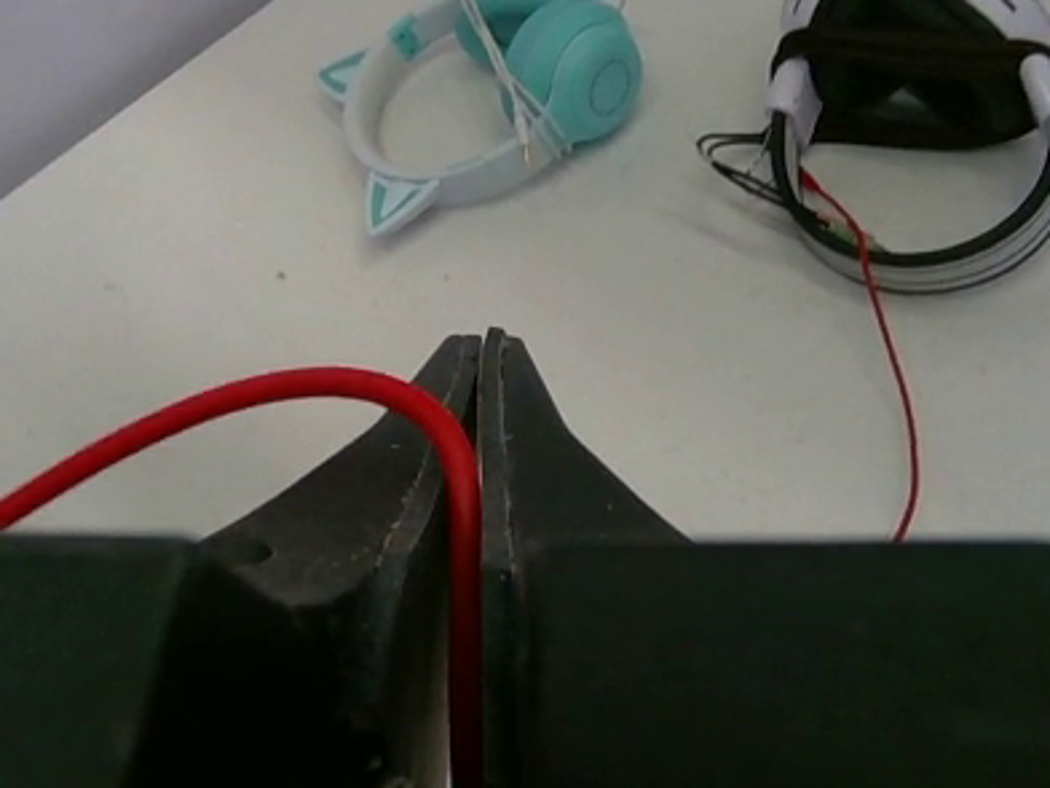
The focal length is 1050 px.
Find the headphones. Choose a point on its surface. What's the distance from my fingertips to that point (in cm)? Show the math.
Where the fingertips would meet: pixel (481, 363), depth ≈ 14.9 cm
Headphones: pixel (558, 49), depth ≈ 58.7 cm
Forward = object depth - fingertip depth = 58.7 - 14.9 = 43.8 cm
Right of the fingertips ≈ 2.4 cm
Down from the fingertips ≈ -12.6 cm
Total distance = √(forward² + right² + down²) = √(43.8² + 2.4² + (-12.6)²) = 45.6 cm
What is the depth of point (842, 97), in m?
0.574
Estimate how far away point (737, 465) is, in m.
0.474
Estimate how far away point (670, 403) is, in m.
0.504
